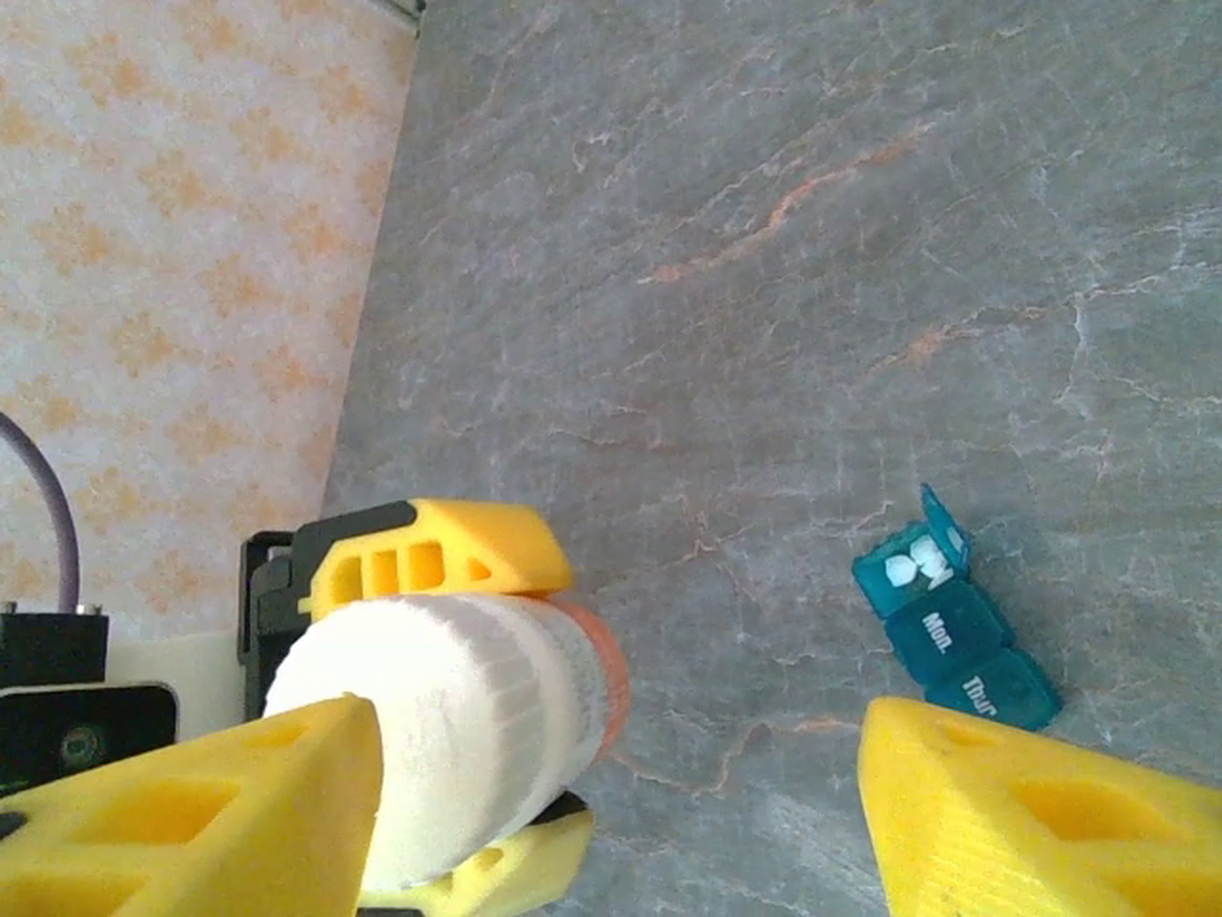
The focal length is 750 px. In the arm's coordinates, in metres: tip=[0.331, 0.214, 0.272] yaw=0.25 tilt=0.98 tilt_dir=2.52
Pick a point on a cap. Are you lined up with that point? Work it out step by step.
Cap: at (449, 736)
Going straight down, the gripper lands at: (1100, 659)
Gap right in the image: about -0.023 m
Gap up in the image: about -0.002 m
Image right, in the arm's axes = (cos(yaw), sin(yaw)) = (cos(0.25), sin(0.25)) = (0.969, 0.247)
Image up, in the arm's axes = (-sin(yaw), cos(yaw)) = (-0.247, 0.969)
Move = gap right * image right + gap up * image up = -0.023 * (0.969, 0.247) + (-0.002) * (-0.247, 0.969) = (-0.022, -0.008) m
Target = tip + move = (0.331, 0.214) + (-0.022, -0.008) = (0.309, 0.206) m
Length of the move = sqrt((-0.022)^2 + (-0.008)^2) = 0.023 m
Lined up (within 0.02 m)? 0.023 >= 0.02, so no
